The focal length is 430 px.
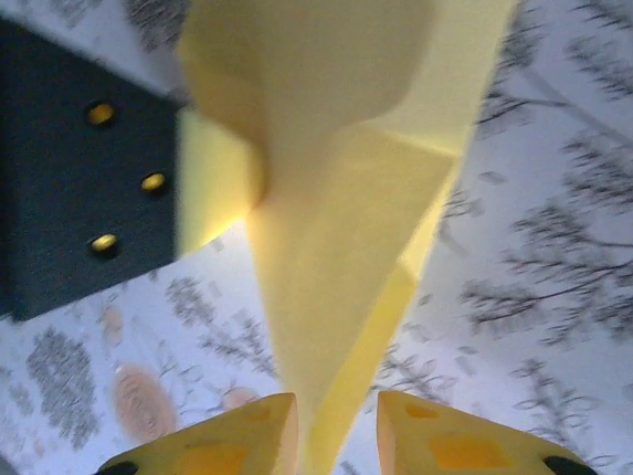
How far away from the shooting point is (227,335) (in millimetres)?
153

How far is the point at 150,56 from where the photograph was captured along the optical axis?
0.497 feet

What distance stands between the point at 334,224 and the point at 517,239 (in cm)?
4.7

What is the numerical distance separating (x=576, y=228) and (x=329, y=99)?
70 millimetres

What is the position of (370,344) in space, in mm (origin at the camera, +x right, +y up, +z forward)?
(14, -28, 112)

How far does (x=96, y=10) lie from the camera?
16.2 cm

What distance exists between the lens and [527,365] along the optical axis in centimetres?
10.3

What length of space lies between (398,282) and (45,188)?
81mm

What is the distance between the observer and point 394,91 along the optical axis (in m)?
0.109

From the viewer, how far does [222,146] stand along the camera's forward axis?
4.24 inches

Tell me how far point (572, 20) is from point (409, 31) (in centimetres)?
3.6

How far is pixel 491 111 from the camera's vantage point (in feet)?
0.326

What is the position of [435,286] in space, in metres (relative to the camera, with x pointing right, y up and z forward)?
(0.031, -0.013, 0.112)

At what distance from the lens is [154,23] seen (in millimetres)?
148

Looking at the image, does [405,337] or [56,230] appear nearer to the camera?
[56,230]

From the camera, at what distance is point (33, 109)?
0.082 metres

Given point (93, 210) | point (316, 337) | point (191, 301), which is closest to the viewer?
point (93, 210)

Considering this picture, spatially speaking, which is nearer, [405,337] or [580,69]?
[580,69]

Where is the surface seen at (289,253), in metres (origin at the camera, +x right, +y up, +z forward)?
(-0.008, -0.005, 0.124)

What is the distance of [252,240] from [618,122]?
0.100 m

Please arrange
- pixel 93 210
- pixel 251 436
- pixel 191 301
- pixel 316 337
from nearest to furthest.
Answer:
pixel 251 436, pixel 93 210, pixel 316 337, pixel 191 301

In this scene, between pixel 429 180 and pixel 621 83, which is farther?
pixel 429 180

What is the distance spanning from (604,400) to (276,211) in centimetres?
9.7
